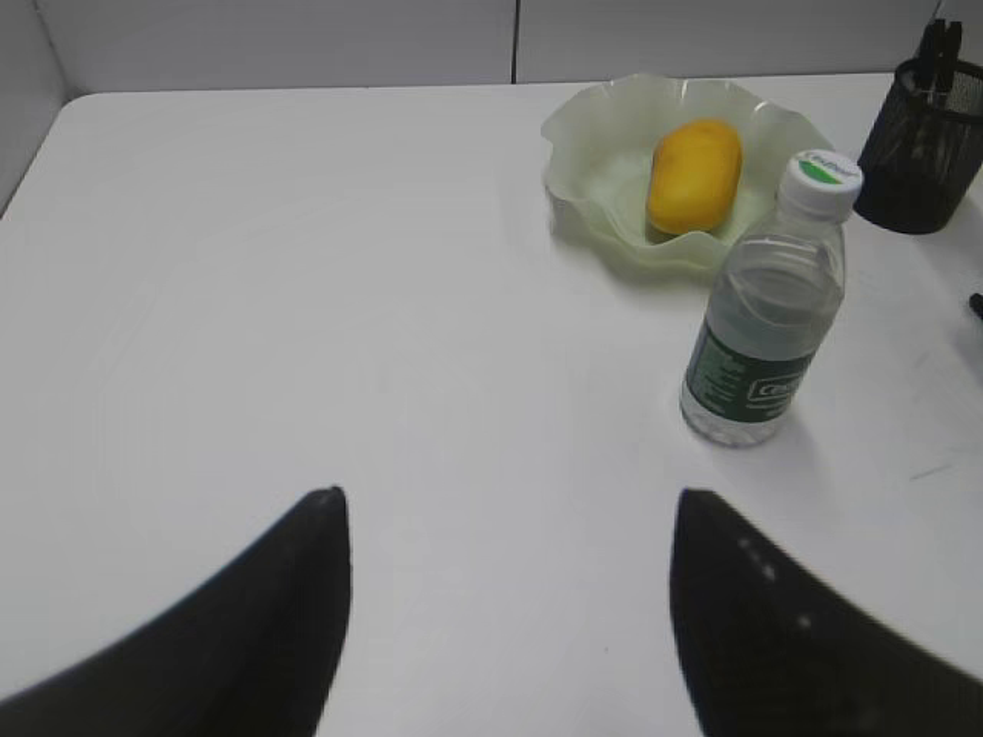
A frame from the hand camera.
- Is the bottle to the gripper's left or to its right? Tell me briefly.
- From what I can see, right.
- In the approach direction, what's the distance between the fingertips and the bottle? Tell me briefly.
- Roughly 0.234 m ahead of the tips.
